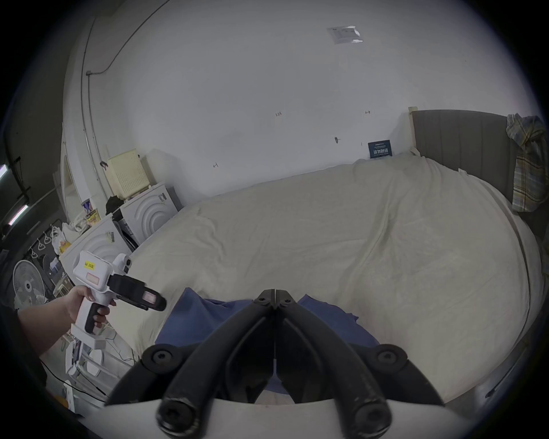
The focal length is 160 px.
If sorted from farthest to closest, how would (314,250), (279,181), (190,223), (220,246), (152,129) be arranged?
1. (152,129)
2. (279,181)
3. (190,223)
4. (220,246)
5. (314,250)

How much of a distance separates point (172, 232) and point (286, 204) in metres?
0.720

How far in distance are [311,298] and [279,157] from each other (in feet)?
3.466

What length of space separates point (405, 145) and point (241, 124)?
4.037ft

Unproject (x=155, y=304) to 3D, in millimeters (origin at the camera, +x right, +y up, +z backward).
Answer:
(-234, -166, -234)

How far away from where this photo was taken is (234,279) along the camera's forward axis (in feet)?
1.297

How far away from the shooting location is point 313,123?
0.965 metres

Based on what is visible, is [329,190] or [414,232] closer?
[414,232]

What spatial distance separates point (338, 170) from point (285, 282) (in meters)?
0.805

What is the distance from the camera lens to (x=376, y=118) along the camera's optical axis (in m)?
0.823

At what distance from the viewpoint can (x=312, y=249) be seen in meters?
0.403

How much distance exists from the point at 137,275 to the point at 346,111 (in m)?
1.530

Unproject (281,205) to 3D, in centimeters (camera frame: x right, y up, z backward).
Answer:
(2.9, 6.2, -69.8)

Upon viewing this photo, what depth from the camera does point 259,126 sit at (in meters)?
1.055

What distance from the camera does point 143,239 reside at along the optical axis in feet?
3.486

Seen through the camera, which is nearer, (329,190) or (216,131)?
(329,190)

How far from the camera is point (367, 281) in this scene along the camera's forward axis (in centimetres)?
27.1

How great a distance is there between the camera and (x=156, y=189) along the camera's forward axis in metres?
1.271

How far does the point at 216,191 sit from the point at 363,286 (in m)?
1.413

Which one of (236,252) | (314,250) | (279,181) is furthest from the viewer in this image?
(279,181)

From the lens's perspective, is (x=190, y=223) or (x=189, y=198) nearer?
(x=190, y=223)

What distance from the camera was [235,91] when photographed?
3.075 feet

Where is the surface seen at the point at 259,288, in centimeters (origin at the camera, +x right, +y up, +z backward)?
(-3.4, -15.7, -34.7)
